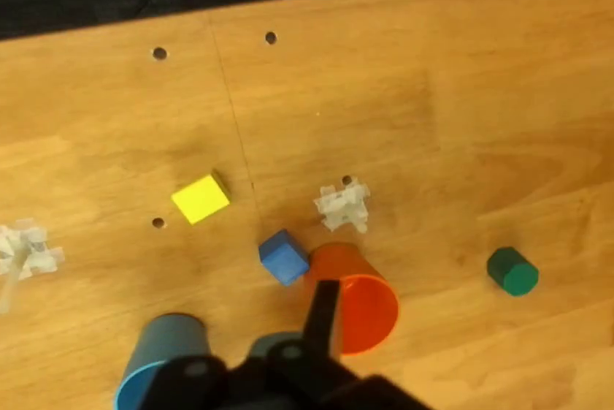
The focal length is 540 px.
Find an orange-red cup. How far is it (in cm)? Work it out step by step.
Location: (336, 259)
Edges: (328, 243), (378, 343)
Size in the image = sqrt((378 - 328)**2 + (343 - 243)**2) = 112 px
Physical size ~ 9.8 cm
Depth = focal length * physical size / size in the image = 540 * 9.8 / 112 = 47.2 cm
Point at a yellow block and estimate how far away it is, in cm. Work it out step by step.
Location: (200, 199)
Edges: (180, 210), (222, 187)
Size in the image = sqrt((222 - 180)**2 + (210 - 187)**2) = 48 px
Physical size ~ 3.7 cm
Depth = focal length * physical size / size in the image = 540 * 3.7 / 48 = 41.6 cm
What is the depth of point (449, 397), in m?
0.617
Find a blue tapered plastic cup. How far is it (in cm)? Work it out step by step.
Location: (174, 338)
Edges: (115, 395), (199, 320)
Size in the image = sqrt((199 - 115)**2 + (395 - 320)**2) = 113 px
Physical size ~ 9.3 cm
Depth = focal length * physical size / size in the image = 540 * 9.3 / 113 = 44.4 cm
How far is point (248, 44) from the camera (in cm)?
40.0
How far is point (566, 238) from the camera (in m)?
0.568
